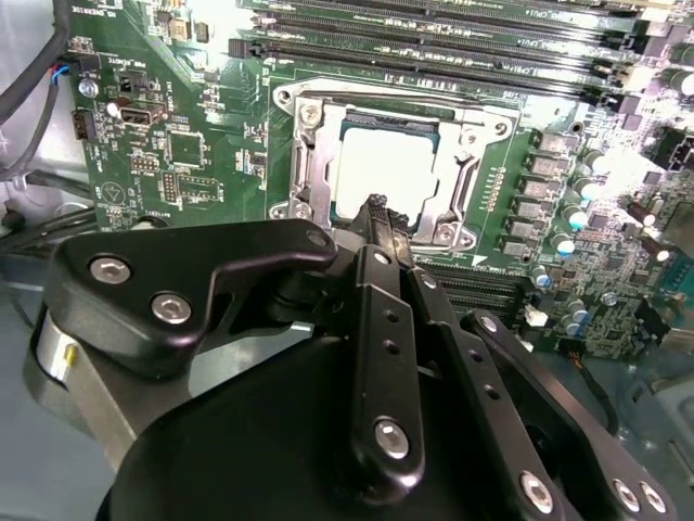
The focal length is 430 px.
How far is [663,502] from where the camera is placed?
7.9 cm

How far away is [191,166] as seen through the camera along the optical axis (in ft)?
0.673

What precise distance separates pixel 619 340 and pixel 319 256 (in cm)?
21.1

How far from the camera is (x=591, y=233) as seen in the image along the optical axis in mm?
207

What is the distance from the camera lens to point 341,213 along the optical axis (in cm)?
20.2

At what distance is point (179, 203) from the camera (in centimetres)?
21.5

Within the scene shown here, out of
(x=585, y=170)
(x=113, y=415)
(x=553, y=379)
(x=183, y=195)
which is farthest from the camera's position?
(x=183, y=195)

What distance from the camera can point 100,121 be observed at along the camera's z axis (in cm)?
19.7

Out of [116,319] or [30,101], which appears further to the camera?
[30,101]

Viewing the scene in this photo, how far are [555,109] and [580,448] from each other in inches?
5.66

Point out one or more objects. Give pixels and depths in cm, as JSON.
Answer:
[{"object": "green motherboard", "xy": [175, 140], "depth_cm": 19.9}]

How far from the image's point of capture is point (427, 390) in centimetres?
8.7

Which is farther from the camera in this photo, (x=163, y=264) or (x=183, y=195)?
(x=183, y=195)

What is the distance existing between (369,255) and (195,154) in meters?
0.125

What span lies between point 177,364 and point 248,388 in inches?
0.50

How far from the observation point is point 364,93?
0.180 m

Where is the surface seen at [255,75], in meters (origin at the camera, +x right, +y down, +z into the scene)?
(-0.038, -0.077, 0.182)

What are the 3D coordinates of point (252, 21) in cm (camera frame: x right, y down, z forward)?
(-3.7, -9.4, 16.9)
